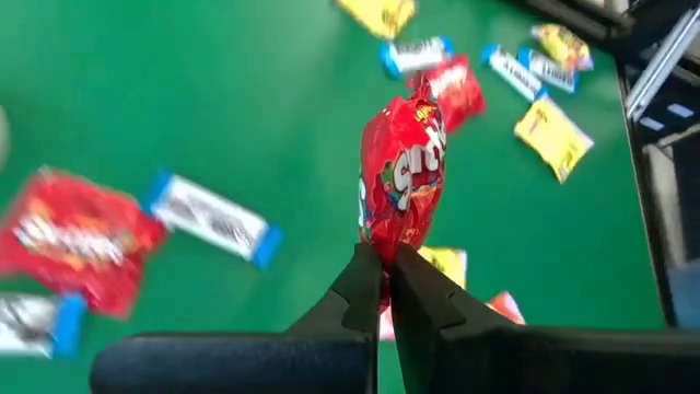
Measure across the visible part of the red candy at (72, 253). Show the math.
Actual span ≈ 6.7 cm
Edges: (57, 290), (101, 188)
Span in pixels = √((101 − 57)² + (290 − 188)²) = 111 px
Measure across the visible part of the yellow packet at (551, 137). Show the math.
Actual span ≈ 8.3 cm
Edges: (526, 113), (577, 162)
Span in pixels = √((577 − 526)² + (162 − 113)²) = 71 px
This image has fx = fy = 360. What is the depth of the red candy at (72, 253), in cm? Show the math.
Distance from the camera = focal length × actual span / span in pixels = 360 × 6.7 / 111 = 21.7 cm
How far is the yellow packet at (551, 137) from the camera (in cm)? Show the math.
Distance from the camera = focal length × actual span / span in pixels = 360 × 8.3 / 71 = 42.1 cm
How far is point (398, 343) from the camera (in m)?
0.086
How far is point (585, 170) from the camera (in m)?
0.415
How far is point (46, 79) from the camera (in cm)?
24.8
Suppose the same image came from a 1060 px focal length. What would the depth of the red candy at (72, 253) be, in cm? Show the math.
Distance from the camera = focal length × actual span / span in pixels = 1060 × 6.7 / 111 = 64.0 cm
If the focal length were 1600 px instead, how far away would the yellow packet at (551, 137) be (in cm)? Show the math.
Distance from the camera = focal length × actual span / span in pixels = 1600 × 8.3 / 71 = 187.0 cm
